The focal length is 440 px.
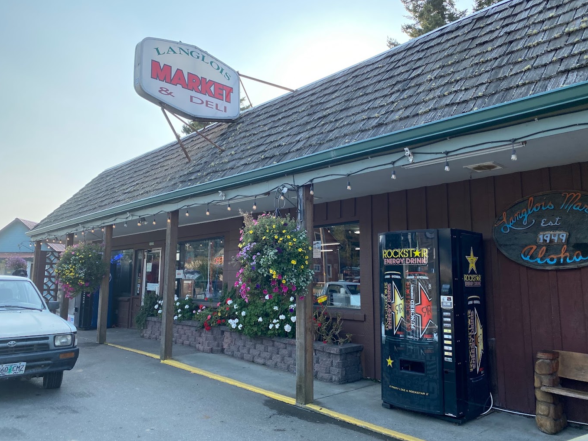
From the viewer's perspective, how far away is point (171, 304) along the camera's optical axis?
8.28m

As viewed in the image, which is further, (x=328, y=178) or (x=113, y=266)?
(x=113, y=266)

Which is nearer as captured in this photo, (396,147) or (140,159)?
(396,147)

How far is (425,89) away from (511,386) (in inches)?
155

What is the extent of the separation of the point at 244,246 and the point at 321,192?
7.22 ft

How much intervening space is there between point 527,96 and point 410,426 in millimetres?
3703

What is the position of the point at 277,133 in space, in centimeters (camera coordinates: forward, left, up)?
(777, 29, 153)

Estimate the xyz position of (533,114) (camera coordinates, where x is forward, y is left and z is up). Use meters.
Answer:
(3.91, -2.12, 0.94)

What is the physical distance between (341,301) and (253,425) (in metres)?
3.30

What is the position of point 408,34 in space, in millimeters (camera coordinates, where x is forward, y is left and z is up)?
(20814, -5411, 8761)

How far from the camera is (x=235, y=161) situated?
310 inches

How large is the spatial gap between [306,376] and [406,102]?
3.78m

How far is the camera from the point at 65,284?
10456mm

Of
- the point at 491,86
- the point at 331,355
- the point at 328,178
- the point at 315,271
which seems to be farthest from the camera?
the point at 315,271

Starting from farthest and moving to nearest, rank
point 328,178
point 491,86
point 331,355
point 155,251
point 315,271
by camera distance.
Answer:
point 155,251 → point 315,271 → point 331,355 → point 328,178 → point 491,86

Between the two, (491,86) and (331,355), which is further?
(331,355)

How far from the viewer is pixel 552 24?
514 centimetres

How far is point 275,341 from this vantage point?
7.93 m

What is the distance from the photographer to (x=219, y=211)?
9.45 meters

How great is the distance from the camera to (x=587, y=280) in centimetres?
507

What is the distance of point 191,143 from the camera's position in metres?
11.3

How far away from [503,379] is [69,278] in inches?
361

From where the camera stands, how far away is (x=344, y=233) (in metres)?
7.99
